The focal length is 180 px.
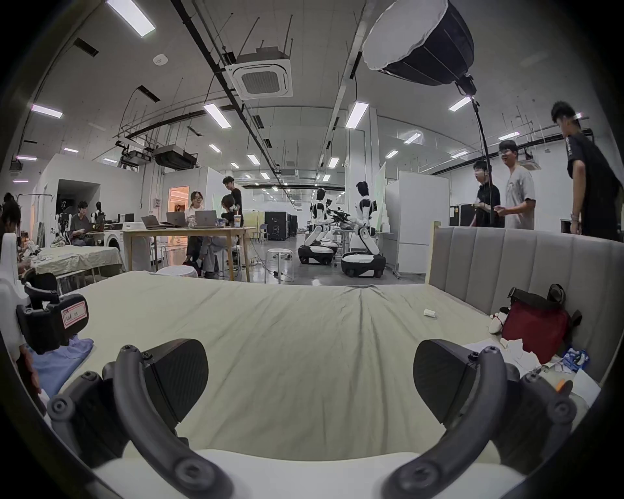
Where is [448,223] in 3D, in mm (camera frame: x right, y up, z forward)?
(2372, 454, 2633)

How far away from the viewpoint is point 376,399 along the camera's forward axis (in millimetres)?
258

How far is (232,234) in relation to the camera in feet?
5.644

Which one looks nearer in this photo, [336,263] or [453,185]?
[336,263]

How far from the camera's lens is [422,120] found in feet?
15.952

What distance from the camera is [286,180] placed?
27.500 ft

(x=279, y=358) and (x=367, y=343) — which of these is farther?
(x=367, y=343)

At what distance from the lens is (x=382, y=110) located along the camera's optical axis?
4.954 meters

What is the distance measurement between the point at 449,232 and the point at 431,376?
0.976 metres

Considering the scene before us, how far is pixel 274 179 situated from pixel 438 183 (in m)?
7.183

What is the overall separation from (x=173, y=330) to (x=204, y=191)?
703.9cm

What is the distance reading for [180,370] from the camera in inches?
2.56

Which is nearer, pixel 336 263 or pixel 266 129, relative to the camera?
pixel 336 263

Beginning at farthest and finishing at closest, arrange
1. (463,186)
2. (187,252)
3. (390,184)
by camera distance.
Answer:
(463,186) → (390,184) → (187,252)

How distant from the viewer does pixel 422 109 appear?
14.106 ft

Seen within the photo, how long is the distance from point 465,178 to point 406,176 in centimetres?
519.7

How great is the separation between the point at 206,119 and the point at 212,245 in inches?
247.20

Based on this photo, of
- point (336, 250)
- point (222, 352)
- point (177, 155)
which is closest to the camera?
point (222, 352)

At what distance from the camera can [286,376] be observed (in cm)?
32.6

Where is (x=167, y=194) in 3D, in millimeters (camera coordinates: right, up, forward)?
(-5933, 2271, 5863)

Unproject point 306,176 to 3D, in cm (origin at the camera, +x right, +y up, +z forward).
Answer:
(-27.8, 348.4, 836.3)

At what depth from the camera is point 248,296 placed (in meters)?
0.758

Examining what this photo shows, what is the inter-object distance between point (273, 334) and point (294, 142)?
28.390ft
